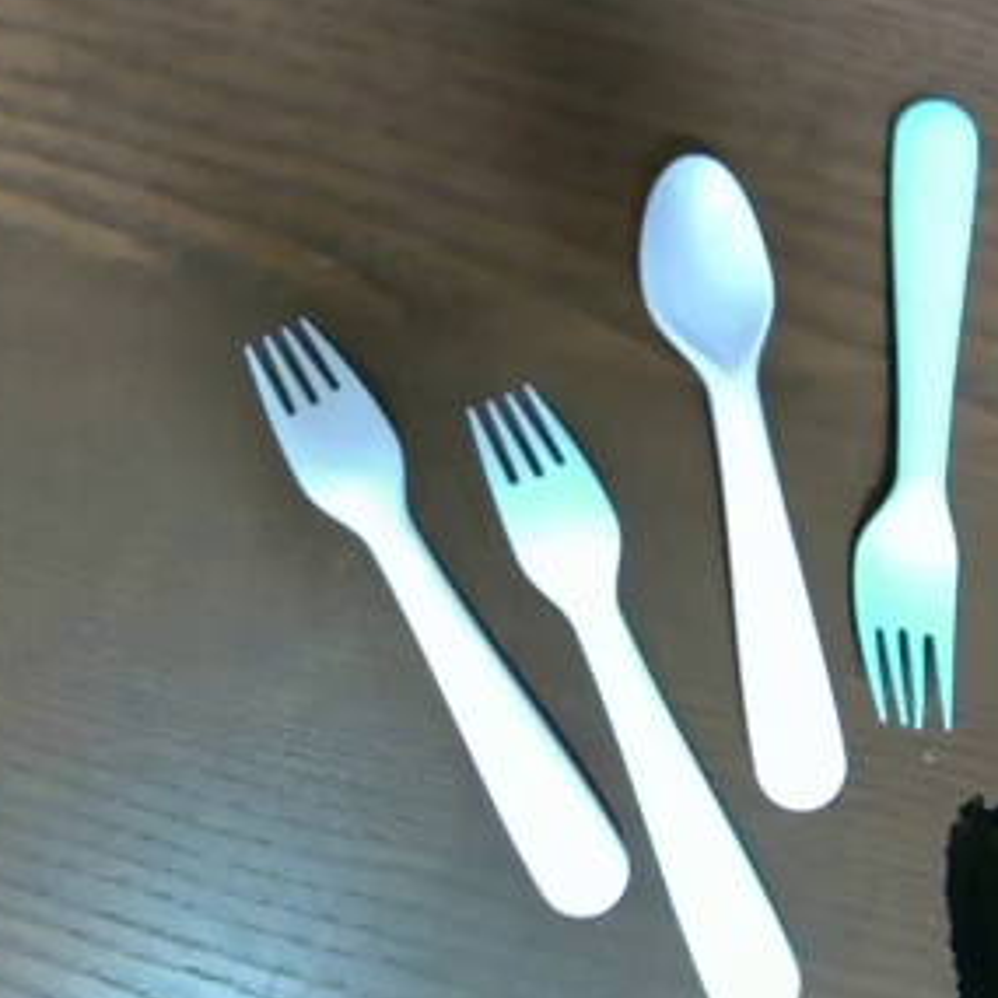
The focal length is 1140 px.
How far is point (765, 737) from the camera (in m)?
0.27
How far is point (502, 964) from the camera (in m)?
0.27
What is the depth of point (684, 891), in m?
0.27
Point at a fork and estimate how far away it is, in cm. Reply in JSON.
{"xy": [562, 530], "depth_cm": 27.7}
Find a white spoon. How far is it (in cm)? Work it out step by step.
Pixel: (712, 288)
Endpoints: (680, 157), (823, 803)
Apparent size = sqrt((823 - 680)**2 + (803 - 157)**2) = 662 px
Real size ~ 16.3 cm
Distance from the camera = focal length * real size / apparent size = 1140 * 16.3 / 662 = 28.1 cm
